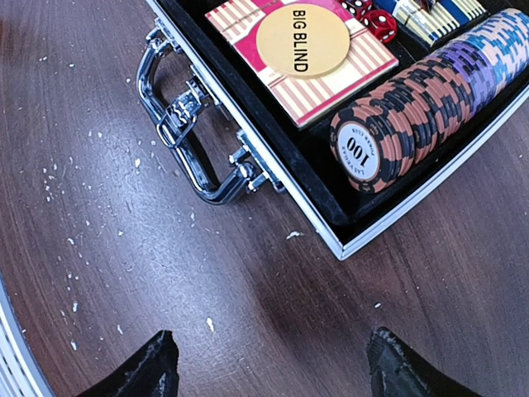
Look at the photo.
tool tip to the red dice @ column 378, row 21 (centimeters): 17
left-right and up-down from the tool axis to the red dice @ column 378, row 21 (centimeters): 6 to the right and 13 up
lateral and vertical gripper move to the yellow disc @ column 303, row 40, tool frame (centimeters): 2 to the right and 11 up
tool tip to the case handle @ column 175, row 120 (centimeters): 11
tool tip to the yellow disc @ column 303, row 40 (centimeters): 14
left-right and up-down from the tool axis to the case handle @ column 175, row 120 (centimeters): 5 to the left and 7 up
